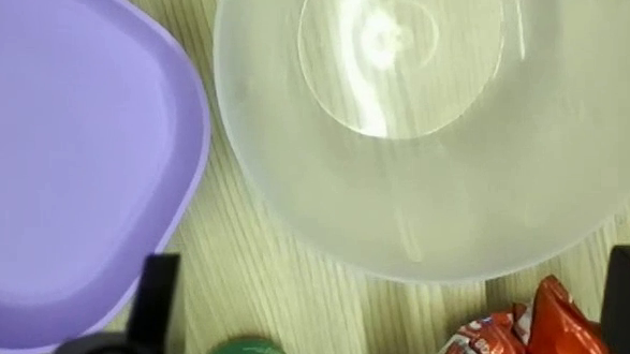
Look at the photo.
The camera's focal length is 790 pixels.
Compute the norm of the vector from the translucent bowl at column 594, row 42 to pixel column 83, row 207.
About 26.2cm
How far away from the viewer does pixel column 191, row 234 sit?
About 40.2cm
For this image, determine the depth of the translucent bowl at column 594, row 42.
About 39.6cm
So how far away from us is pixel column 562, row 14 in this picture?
About 40.3cm
